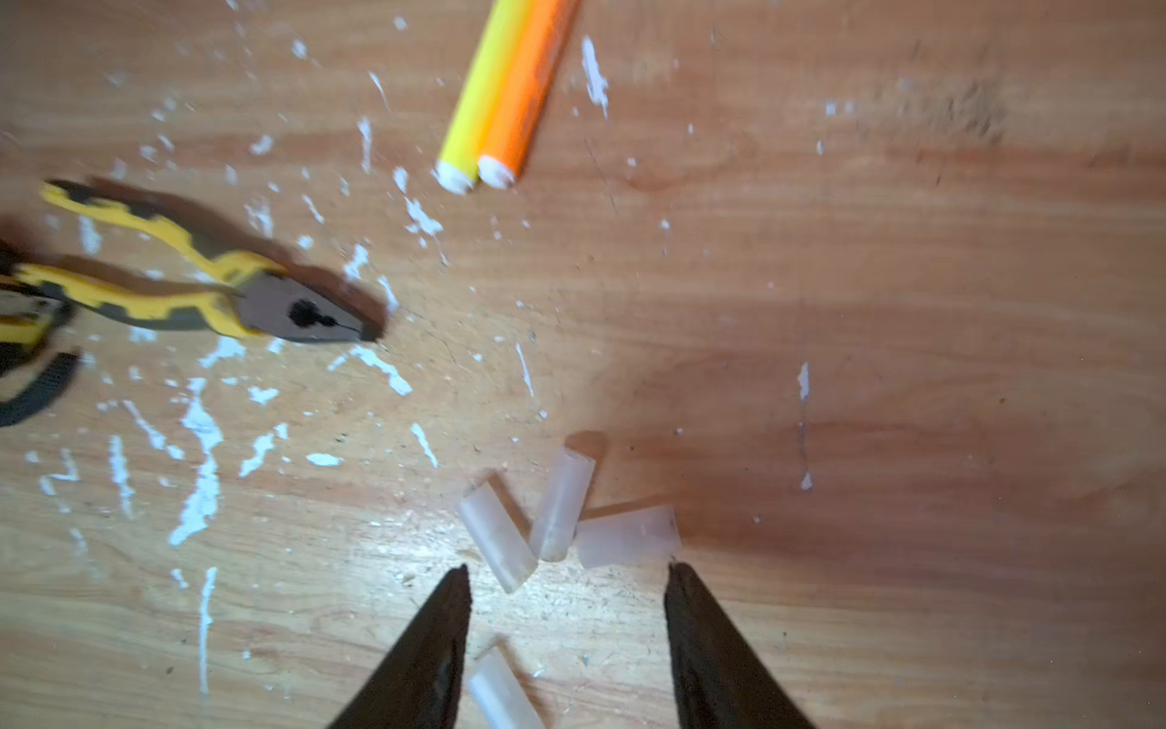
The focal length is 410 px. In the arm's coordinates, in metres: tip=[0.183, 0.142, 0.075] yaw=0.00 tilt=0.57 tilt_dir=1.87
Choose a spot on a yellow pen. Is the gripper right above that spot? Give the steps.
Yellow pen: at (480, 95)
Spot straight below the gripper: (595, 506)
Error right in the image: about -0.042 m
Error up in the image: about 0.149 m
Image right, in the arm's axes = (cos(yaw), sin(yaw)) = (cos(0.00), sin(0.00)) = (1.000, 0.000)
Image up, in the arm's axes = (-sin(yaw), cos(yaw)) = (0.000, 1.000)
Move = error right * image right + error up * image up = -0.042 * (1.000, 0.000) + 0.149 * (0.000, 1.000) = (-0.042, 0.149) m
Target = tip + move = (0.183, 0.142) + (-0.042, 0.149) = (0.141, 0.291) m
Distance to move = sqrt((-0.042)^2 + 0.149^2) = 0.155 m
Lined up (within 0.02 m)? 0.155 >= 0.02, so no
